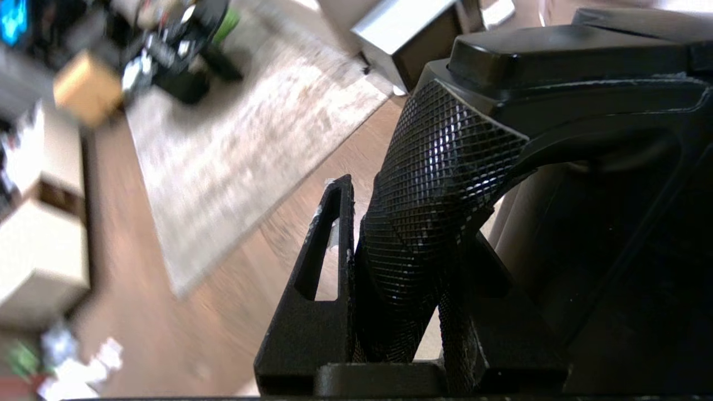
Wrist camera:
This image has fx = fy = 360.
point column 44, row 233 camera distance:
7.5ft
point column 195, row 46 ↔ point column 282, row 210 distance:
4.1ft
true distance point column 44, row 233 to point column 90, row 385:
3.4ft
